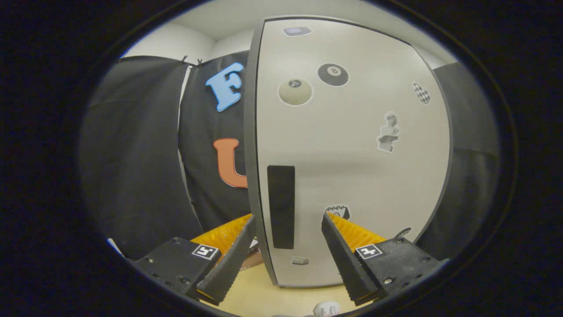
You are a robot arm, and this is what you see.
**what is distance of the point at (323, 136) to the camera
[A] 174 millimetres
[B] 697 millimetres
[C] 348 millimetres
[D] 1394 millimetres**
A

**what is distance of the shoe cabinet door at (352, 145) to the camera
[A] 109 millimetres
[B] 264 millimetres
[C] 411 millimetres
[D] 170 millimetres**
D

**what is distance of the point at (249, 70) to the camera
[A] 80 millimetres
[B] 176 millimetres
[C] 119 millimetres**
B

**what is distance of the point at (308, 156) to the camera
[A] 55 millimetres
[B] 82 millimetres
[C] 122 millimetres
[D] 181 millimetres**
D

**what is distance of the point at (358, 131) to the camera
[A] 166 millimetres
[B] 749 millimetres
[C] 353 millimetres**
A

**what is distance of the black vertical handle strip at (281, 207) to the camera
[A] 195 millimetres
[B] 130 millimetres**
A

